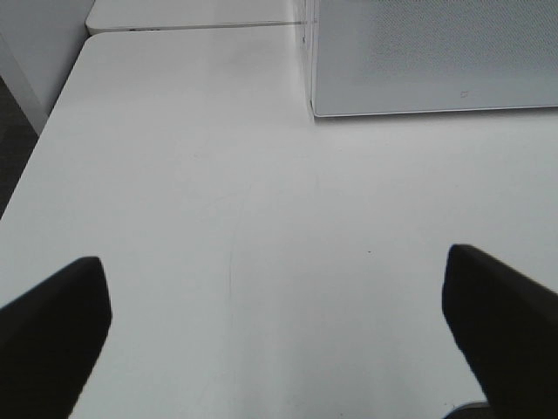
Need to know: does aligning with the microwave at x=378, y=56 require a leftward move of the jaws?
No.

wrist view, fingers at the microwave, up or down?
up

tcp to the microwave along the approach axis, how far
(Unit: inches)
15.7

